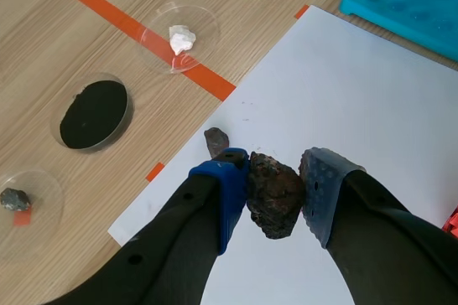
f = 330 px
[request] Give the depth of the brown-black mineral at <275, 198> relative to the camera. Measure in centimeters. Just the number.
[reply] 13.9
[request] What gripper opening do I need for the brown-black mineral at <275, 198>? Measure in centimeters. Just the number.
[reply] 2.5
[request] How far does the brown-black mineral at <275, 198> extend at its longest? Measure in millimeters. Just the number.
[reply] 37
